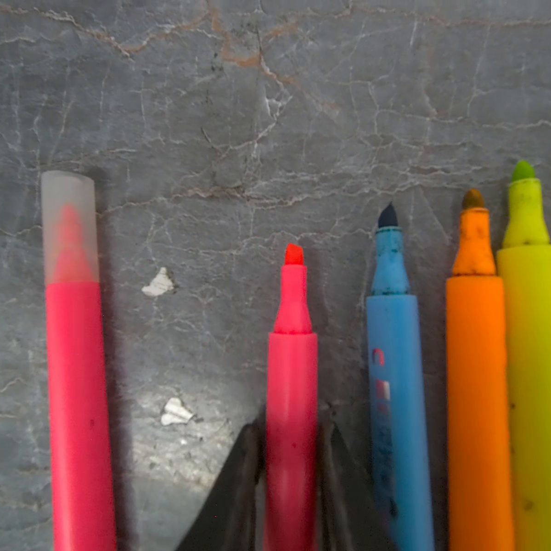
Input: Q: lateral offset of the uncapped pink pen seen at <292, 363> from the end effector's fingertips.
Output: 0.003 meters to the right
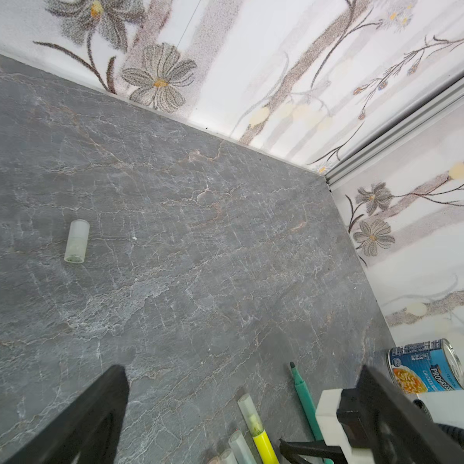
Input: Q: lateral offset of the green pen from the end effector's fingertips.
A: 0.082 meters to the right
B: 0.082 meters to the left
Output: A
